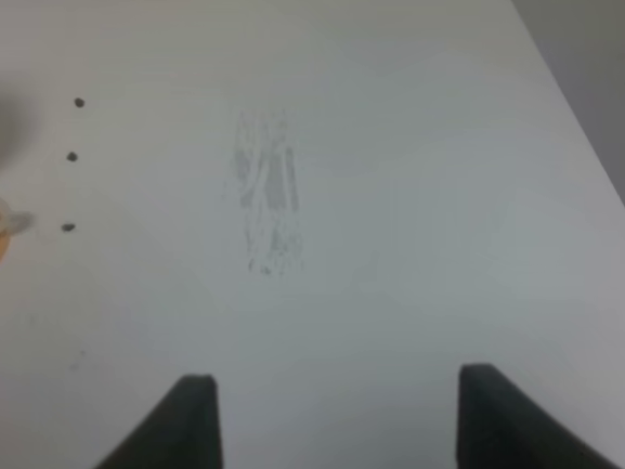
Where along the depth axis is pixel (107, 353), counting from the camera? Use a full sentence.
Answer: The photo places pixel (107, 353) at a depth of 39.0 cm.
Work out how far pixel (213, 329) is from the camera's viewpoint. Use a full sentence.
Answer: The estimated depth of pixel (213, 329) from the camera is 40.4 cm.
Which has the larger distance to the camera, pixel (353, 308) or pixel (7, 430)? Use a full sentence.
Answer: Of pixel (353, 308) and pixel (7, 430), the one with the larger depth is pixel (353, 308).
Would you say pixel (468, 263) lies more than 30 cm from where the camera is? (yes/no)
Answer: Yes
depth of pixel (382, 276)
Use a full sentence.
Answer: The distance between the lens and pixel (382, 276) is 43.8 cm.
At what distance from the camera does pixel (154, 256) appear? Use a full sentence.
Answer: In camera coordinates, pixel (154, 256) has a depth of 43.9 cm.
